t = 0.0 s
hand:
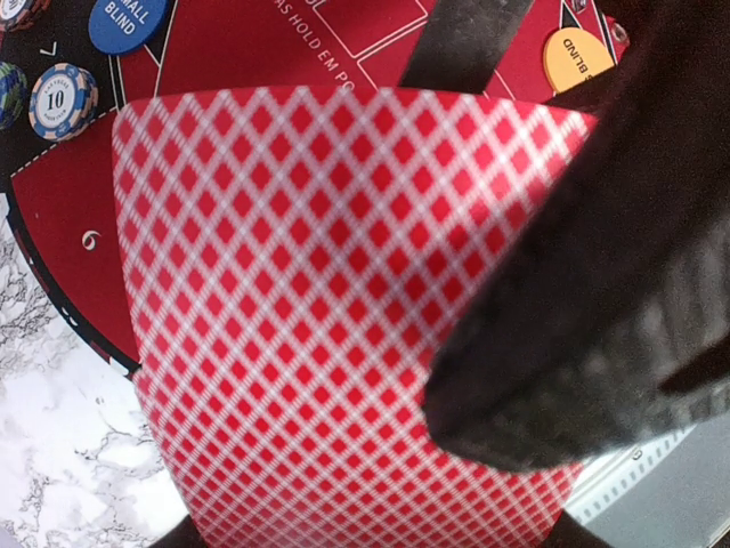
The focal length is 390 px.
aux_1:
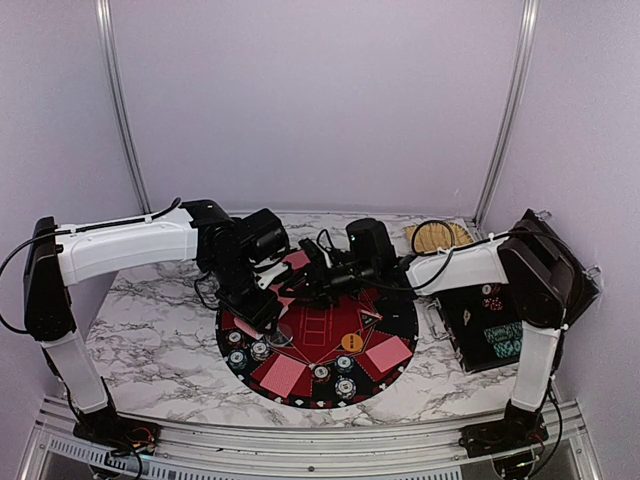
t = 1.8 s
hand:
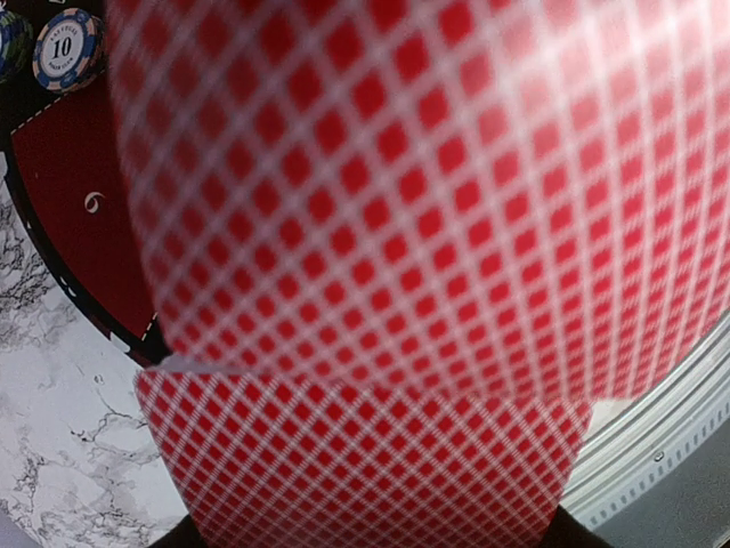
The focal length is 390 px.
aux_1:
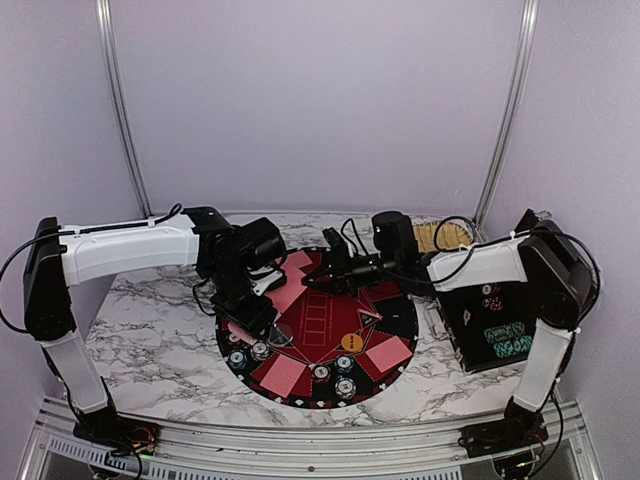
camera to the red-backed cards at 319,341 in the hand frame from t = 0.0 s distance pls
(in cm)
Roughly 4.1 centimetres.
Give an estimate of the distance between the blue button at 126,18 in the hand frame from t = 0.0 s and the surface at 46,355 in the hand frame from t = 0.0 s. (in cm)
Roughly 20.8 centimetres.
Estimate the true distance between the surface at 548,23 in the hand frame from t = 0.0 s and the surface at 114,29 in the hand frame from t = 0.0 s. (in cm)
Roughly 23.1 centimetres.
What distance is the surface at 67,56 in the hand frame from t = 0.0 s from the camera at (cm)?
Roughly 14.2 centimetres.
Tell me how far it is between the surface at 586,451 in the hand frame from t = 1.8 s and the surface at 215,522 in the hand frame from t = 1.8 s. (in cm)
Roughly 25.7 centimetres.
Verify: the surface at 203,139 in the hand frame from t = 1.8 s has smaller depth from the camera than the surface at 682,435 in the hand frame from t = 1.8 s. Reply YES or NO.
YES.
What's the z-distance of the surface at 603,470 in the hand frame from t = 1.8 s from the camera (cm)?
Roughly 23.4 centimetres.
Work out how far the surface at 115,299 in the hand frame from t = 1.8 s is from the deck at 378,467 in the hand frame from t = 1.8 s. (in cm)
Roughly 18.0 centimetres.
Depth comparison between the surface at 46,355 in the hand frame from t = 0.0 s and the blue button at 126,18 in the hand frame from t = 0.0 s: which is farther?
The surface at 46,355 in the hand frame from t = 0.0 s.
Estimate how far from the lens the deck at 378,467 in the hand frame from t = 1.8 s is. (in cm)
Roughly 4.7 centimetres.
